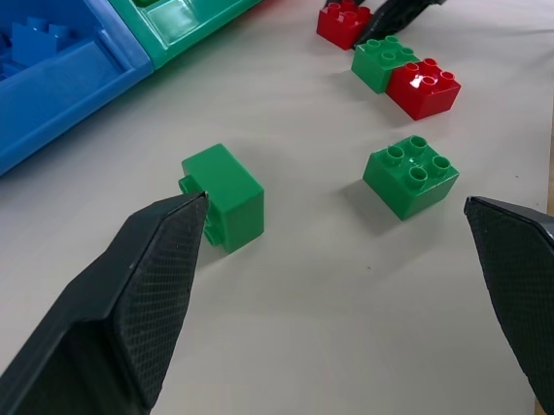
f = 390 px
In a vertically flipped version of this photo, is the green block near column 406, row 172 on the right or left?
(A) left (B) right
B
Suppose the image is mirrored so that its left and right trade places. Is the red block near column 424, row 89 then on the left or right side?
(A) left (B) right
A
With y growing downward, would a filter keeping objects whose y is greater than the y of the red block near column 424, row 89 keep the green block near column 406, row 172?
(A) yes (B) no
A
